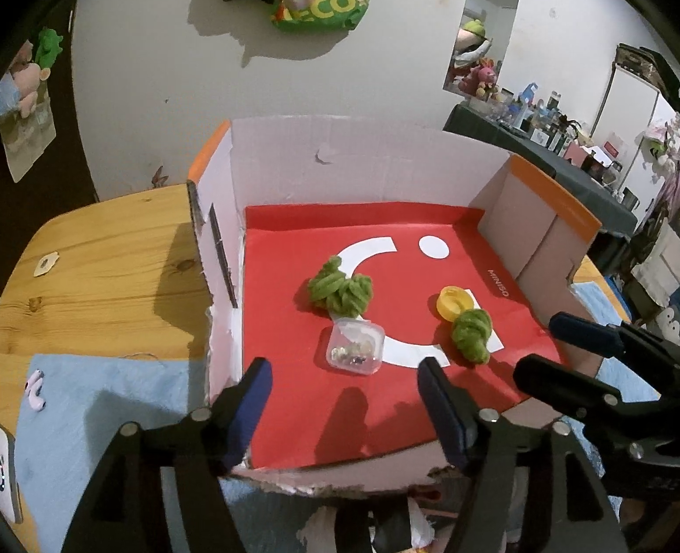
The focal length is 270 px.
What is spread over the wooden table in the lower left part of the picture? It is a light blue cloth.
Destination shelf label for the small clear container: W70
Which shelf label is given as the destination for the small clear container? Shelf label W70
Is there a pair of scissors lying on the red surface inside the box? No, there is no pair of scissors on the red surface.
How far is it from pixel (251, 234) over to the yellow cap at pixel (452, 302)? Looks like 18.4 cm.
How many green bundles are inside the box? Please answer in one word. Two
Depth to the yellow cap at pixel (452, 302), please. About 20.0 cm from the camera.
